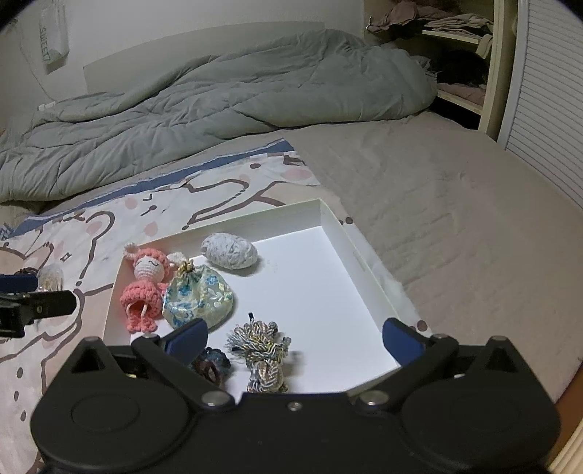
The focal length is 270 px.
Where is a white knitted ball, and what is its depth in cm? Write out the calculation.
Pixel: (227, 251)
Endpoints: (225, 267), (234, 235)
Apparent size = sqrt((234 - 225)**2 + (267 - 235)**2) = 33 px
Physical size ~ 4.5 cm
Depth = focal length * physical size / apparent size = 270 * 4.5 / 33 = 36.8 cm
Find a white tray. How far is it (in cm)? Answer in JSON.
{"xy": [312, 283], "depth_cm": 34.8}
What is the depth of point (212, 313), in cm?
30.1
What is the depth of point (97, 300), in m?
0.344
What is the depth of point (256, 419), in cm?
4.9
